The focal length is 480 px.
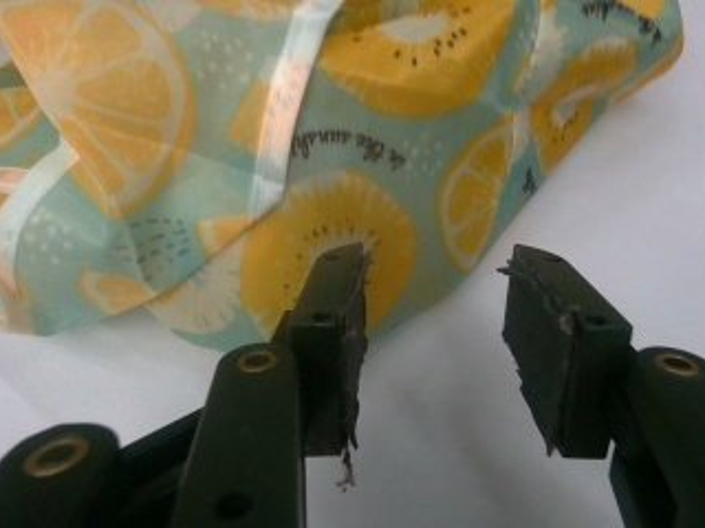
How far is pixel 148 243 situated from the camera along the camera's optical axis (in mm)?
110

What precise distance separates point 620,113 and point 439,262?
12.3cm

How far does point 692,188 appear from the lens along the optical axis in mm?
177

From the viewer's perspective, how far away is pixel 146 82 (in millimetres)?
102

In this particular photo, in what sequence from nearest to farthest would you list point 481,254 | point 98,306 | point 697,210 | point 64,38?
point 64,38 → point 98,306 → point 481,254 → point 697,210

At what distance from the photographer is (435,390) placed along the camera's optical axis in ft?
0.45

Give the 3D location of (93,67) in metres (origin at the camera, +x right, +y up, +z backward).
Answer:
(-0.051, 0.039, -0.099)

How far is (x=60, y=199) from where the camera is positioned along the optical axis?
10.6cm

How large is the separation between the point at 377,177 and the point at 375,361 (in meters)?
0.05

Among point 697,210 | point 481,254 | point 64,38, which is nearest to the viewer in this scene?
point 64,38

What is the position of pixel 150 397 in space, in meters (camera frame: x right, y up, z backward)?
(-0.054, -0.036, -0.134)

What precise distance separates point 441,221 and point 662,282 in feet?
0.29

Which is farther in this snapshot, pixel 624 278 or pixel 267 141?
pixel 624 278

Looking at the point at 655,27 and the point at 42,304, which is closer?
the point at 42,304

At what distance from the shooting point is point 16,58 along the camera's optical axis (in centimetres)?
9.8

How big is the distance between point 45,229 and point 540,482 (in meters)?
0.14

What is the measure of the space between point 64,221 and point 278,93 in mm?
53

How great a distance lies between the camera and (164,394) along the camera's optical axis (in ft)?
0.44

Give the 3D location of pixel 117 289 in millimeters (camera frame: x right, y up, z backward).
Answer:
(-54, -6, -114)

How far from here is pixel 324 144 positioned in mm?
114

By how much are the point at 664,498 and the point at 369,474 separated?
82mm

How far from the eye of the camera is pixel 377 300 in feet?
0.43

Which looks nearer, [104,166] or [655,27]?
[104,166]
